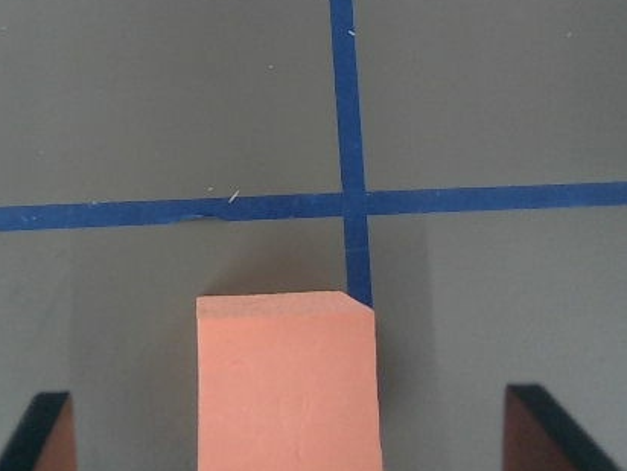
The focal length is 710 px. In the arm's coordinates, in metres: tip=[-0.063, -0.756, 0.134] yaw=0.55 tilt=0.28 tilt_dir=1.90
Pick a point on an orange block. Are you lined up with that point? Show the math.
Orange block: at (286, 360)
Going straight down, the gripper lands at: (258, 367)
Offset right in the image ≈ 0.009 m
Offset up in the image ≈ 0.001 m
Image right, in the arm's axes = (cos(yaw), sin(yaw)) = (cos(0.55), sin(0.55)) = (0.853, 0.523)
Image up, in the arm's axes = (-sin(yaw), cos(yaw)) = (-0.523, 0.853)
Move = offset right × image right + offset up × image up = 0.009 × (0.853, 0.523) + 0.001 × (-0.523, 0.853) = (0.007, 0.006) m
Goal = tip + move = (-0.063, -0.756) + (0.007, 0.006) = (-0.056, -0.750) m
Length of the move = √(0.007² + 0.006²) = 0.009 m
Lined up (within 0.02 m)? 0.009 < 0.02, so yes
